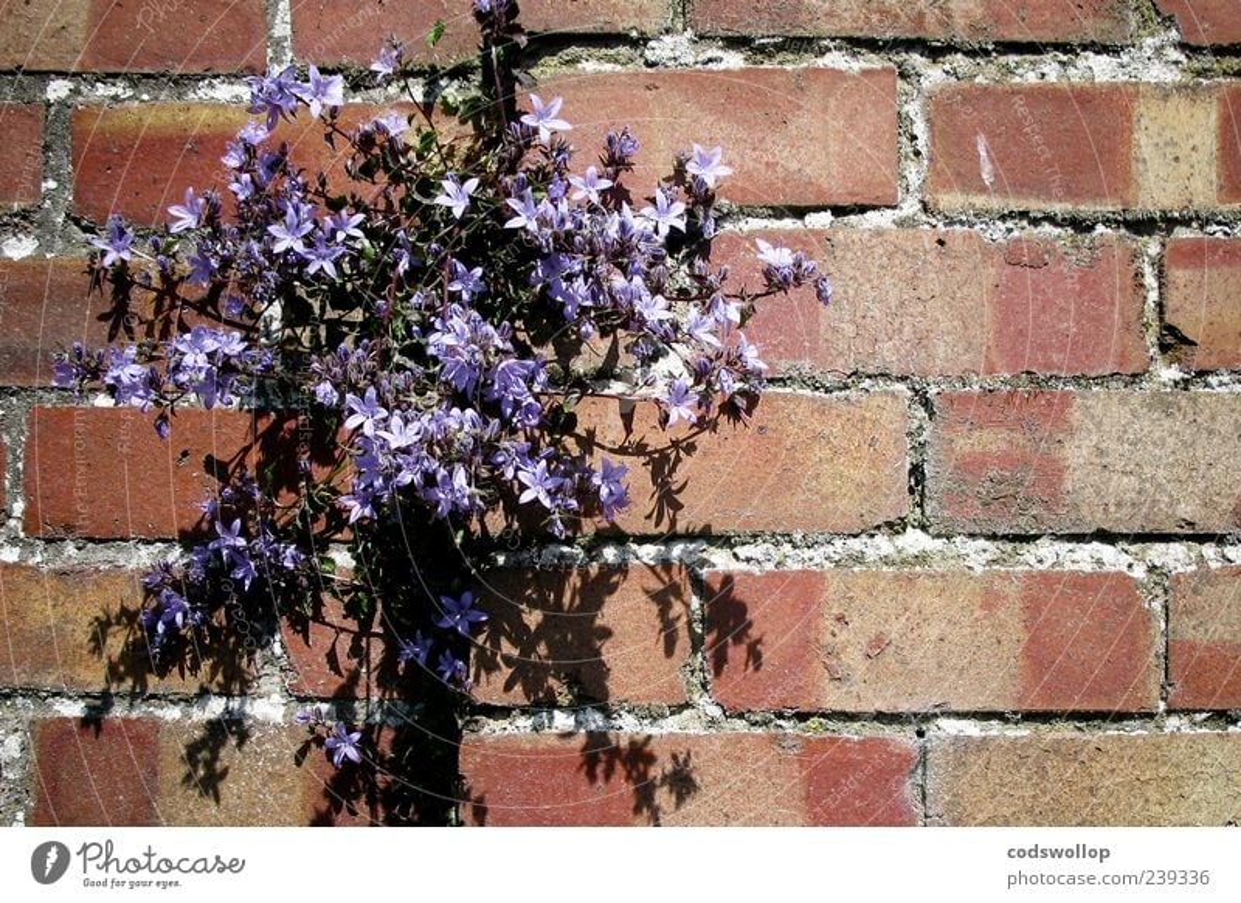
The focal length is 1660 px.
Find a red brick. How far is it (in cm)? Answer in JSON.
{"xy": [687, 779], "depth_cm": 79.5}
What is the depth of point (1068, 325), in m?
0.80
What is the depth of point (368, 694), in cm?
79.9
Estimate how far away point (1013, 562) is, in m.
0.80
